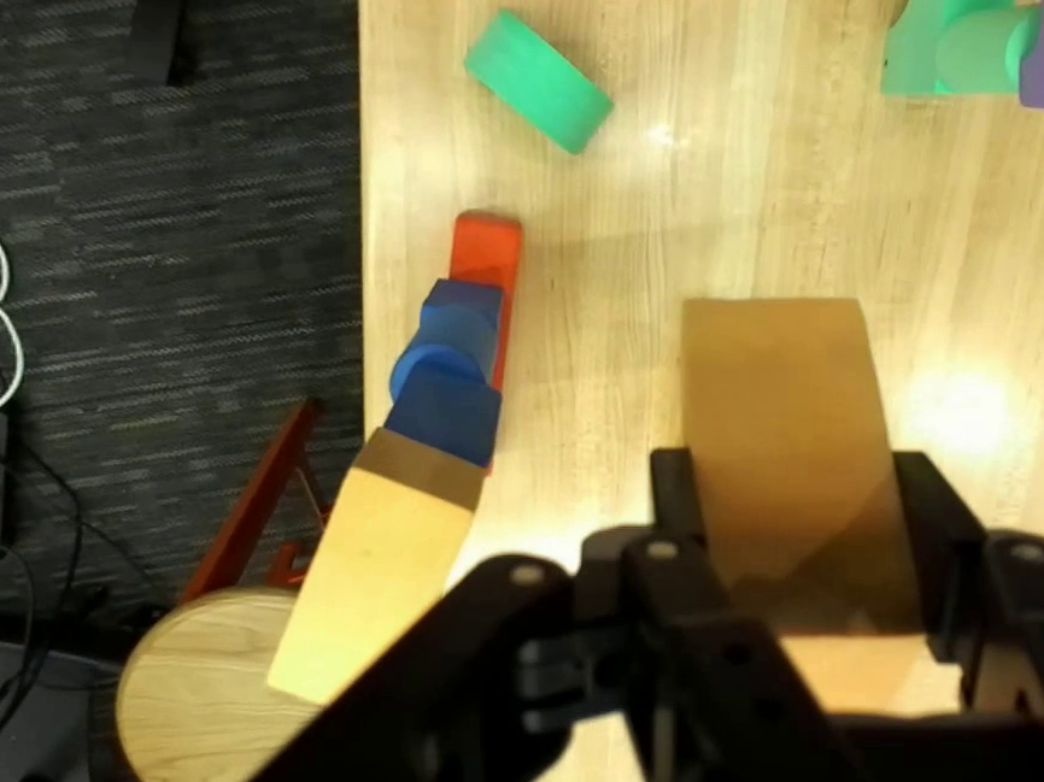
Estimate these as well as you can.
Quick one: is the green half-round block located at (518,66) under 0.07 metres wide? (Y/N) Y
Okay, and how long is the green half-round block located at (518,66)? In real life, the green half-round block located at (518,66) is about 0.077 metres long.
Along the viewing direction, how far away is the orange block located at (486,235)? The orange block located at (486,235) is at a depth of 0.490 metres.
